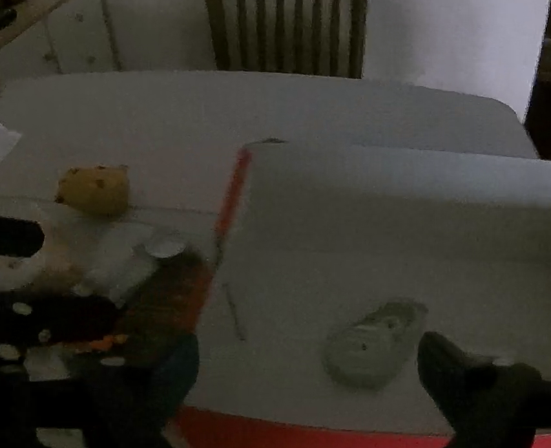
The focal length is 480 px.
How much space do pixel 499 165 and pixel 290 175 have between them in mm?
164

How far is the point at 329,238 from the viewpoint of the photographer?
0.412 metres

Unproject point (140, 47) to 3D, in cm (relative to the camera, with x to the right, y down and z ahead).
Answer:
(-39.8, -50.7, 128.7)

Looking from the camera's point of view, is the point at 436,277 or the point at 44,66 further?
the point at 44,66

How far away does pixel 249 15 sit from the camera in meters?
1.201

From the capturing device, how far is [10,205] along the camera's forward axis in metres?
0.475

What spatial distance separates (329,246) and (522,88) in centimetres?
121.8

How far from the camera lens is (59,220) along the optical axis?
45.0 cm

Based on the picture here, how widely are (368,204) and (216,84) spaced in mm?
331

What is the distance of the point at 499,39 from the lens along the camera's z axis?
119.9 cm

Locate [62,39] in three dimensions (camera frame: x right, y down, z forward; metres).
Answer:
(-0.558, -0.471, 1.088)

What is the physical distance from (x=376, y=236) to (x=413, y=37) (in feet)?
3.331

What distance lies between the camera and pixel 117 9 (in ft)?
3.957

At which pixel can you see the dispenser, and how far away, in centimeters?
(375, 346), 32.1 centimeters

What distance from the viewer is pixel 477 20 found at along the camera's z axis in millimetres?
1169

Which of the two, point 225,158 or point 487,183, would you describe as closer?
point 487,183

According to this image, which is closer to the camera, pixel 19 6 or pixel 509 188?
pixel 509 188

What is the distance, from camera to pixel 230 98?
0.602 m

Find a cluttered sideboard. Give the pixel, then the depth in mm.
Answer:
(16,0), 1041 mm
